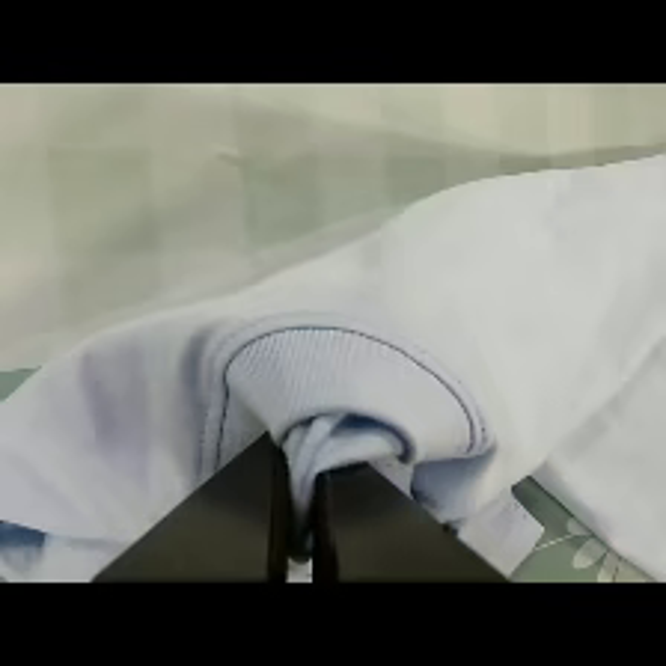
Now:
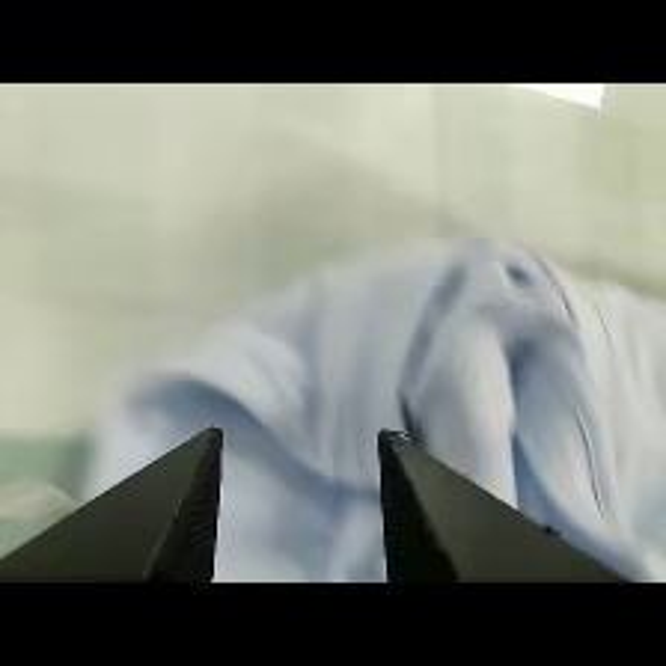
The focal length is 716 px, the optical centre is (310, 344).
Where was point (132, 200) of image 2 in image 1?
out of view
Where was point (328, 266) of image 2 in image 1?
[118, 194]
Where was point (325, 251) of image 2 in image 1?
[112, 179]
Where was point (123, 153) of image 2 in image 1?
out of view
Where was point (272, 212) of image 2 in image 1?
[48, 148]
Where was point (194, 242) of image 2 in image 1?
out of view
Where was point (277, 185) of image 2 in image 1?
[49, 119]
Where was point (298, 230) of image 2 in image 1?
[80, 162]
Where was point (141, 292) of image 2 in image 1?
out of view
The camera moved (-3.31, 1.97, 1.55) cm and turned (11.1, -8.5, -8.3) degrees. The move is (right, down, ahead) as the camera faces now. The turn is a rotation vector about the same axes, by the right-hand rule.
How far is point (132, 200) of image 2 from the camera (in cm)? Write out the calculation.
In image 1: out of view, so can't triangulate
Estimated depth ~ 24.1 cm
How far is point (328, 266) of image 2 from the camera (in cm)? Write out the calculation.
In image 1: (118, 194)
Lens distortion: small
Without the rotation = (118, 194) rotated by (-11.1, 8.5, 8.3) degrees = (244, 319)
Disparity in x = 244 - 328 = -84 px
Pixels from centre = 244 - 310 = -66 px
Depth = (focal length * move right - pixels from centre * move ahead) / disparity = (716 * (-3.31) - (-66) * 1.55) / (-84) = (-2369.96 - (-102.3)) / (-84) = -2267.66 / (-84) = 27.0 cm
